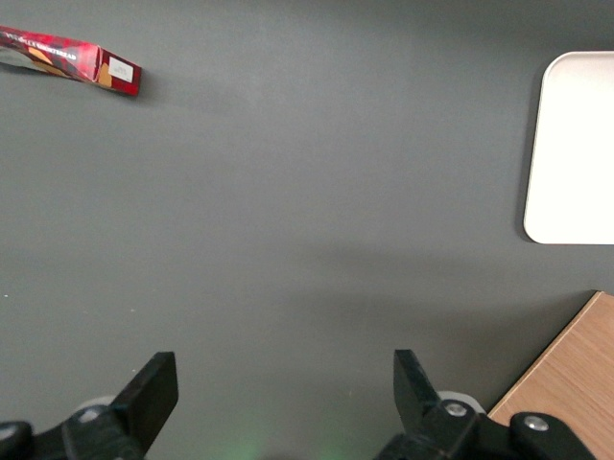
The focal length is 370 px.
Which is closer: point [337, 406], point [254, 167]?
The closer one is point [254, 167].

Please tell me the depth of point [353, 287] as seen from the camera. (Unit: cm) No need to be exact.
I'd estimate 59 cm.

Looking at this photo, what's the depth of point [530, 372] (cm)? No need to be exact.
60 cm, roughly.

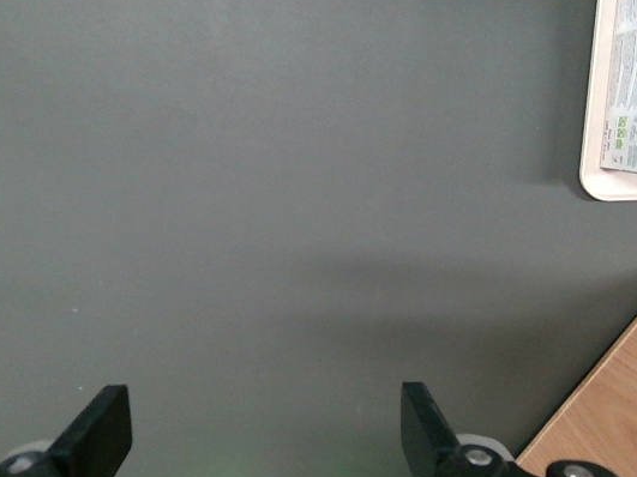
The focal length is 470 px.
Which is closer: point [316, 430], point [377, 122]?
The closer one is point [377, 122].

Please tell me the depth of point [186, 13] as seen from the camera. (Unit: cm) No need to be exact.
I'd estimate 50 cm.

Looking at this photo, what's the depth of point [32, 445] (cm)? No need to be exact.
63 cm, roughly.

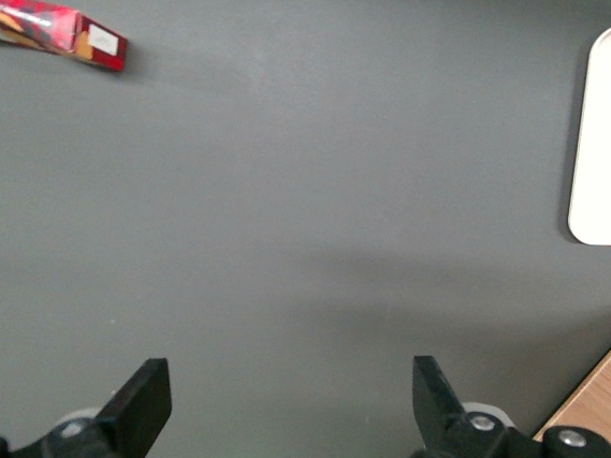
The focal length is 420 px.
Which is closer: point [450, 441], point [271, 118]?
The closer one is point [450, 441].

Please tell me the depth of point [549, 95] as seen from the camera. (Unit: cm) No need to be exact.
I'd estimate 50 cm.

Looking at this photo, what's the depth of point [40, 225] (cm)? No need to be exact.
57 cm, roughly.

